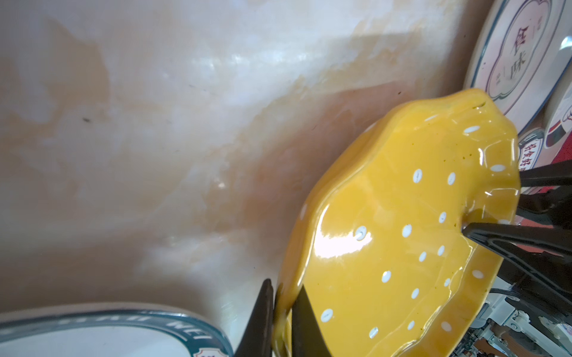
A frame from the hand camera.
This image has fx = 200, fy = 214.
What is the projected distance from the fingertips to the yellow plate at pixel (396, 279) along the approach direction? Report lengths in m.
0.033 m
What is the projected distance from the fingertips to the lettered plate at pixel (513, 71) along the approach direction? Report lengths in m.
0.101 m
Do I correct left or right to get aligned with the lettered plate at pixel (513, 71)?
Right
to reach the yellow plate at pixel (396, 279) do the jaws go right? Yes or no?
Yes
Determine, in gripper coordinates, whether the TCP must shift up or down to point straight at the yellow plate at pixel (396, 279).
Down
